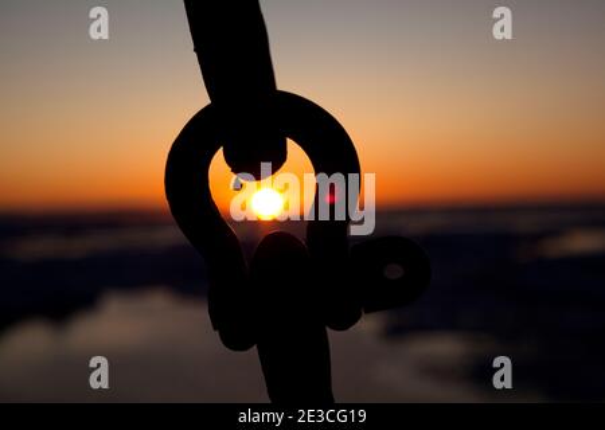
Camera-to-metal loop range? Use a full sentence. In camera coordinates, the metal loop has a depth of 35.2 cm.
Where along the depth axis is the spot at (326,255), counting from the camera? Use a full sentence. The camera depth at the spot at (326,255) is 34.8 cm.
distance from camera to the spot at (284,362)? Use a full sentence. Along the camera's viewing axis, the spot at (284,362) is 33.3 cm out.
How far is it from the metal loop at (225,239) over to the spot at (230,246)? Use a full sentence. From the metal loop at (225,239) to the spot at (230,246) it is 0.3 cm.
